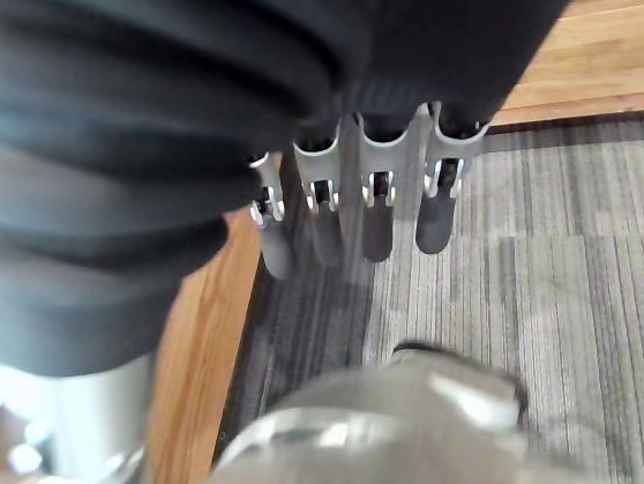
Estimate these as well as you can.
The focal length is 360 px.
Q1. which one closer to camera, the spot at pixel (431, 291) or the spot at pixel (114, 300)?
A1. the spot at pixel (114, 300)

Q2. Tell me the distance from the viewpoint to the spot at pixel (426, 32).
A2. 73 millimeters

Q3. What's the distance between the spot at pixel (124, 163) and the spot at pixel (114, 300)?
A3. 33 millimeters

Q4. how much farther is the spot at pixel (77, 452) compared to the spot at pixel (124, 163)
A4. 78 millimeters

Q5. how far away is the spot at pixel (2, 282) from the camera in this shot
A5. 72 millimeters

